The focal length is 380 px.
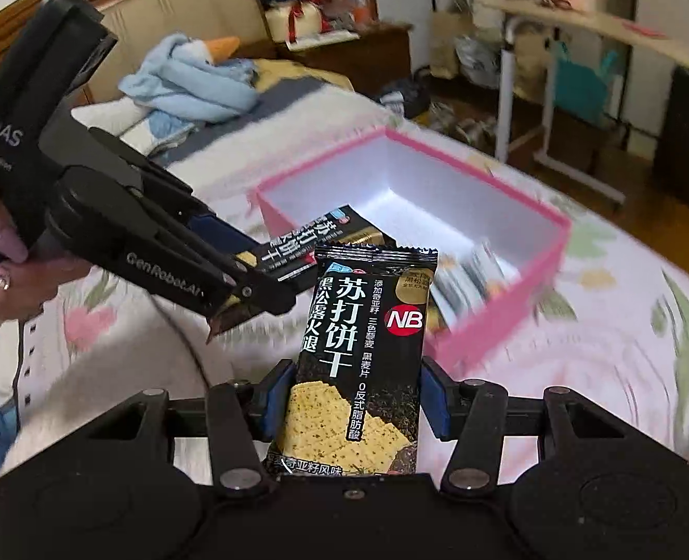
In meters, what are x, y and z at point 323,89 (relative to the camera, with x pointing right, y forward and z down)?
(-0.056, 0.935, -0.503)

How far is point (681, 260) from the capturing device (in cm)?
91.6

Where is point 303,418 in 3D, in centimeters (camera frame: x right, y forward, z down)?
(-1.4, 12.6, 4.7)

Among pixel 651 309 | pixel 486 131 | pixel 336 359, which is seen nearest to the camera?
pixel 336 359

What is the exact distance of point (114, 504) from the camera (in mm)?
44

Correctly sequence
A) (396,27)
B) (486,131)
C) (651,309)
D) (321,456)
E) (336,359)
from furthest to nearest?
1. (486,131)
2. (396,27)
3. (651,309)
4. (336,359)
5. (321,456)

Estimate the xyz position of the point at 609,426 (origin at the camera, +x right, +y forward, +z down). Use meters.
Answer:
(0.057, 0.065, 0.032)

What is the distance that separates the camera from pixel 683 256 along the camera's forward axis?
0.923 m

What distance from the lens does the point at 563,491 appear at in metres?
0.046

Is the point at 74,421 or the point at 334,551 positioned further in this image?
the point at 74,421

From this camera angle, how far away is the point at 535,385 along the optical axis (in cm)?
34.0

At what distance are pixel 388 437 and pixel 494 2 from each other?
3.599 ft

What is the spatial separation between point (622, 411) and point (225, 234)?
0.386m

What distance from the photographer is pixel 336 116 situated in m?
0.829

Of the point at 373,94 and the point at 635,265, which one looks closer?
the point at 635,265

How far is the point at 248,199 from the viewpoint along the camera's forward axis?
64.7 cm

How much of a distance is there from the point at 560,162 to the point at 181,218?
1.429 metres

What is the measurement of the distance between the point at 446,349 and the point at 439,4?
6.285ft

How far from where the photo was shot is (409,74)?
131.2 cm

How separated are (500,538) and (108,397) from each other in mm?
477

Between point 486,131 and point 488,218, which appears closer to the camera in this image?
point 488,218

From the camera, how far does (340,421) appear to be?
125 mm

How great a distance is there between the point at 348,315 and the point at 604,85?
1.599 metres
